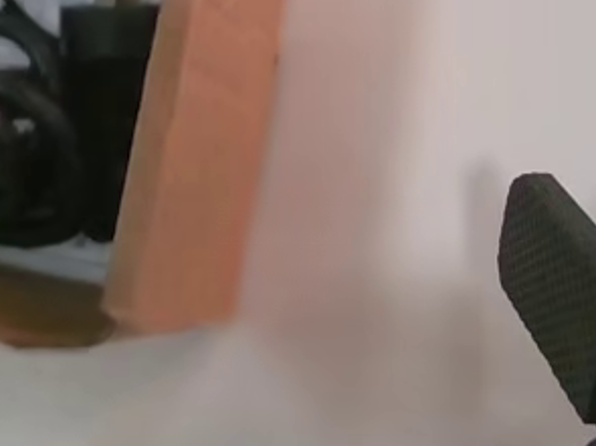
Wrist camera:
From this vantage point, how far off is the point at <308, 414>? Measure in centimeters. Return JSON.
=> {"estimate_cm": 19}
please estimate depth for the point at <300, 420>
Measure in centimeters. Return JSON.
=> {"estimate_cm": 19}
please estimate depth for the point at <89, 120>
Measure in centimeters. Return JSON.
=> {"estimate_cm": 17}
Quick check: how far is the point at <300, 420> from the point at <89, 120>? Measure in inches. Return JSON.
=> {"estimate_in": 3}
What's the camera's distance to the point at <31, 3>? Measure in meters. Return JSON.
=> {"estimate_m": 0.20}
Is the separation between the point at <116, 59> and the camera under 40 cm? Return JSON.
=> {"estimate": true}
